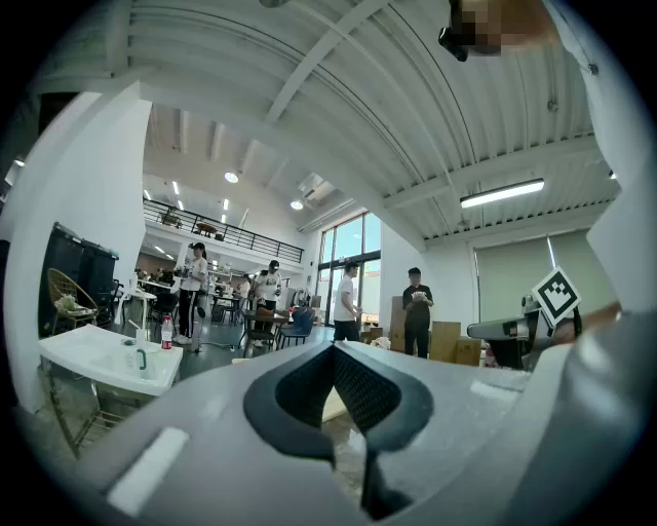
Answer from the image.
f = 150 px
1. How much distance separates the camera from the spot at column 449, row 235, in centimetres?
293 centimetres
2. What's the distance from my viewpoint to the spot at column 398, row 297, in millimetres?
3384 millimetres
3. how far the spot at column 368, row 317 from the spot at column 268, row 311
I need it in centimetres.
328 centimetres
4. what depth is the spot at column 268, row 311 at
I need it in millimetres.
2062 millimetres
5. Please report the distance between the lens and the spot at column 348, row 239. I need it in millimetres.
5888 millimetres
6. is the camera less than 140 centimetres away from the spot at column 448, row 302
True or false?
False
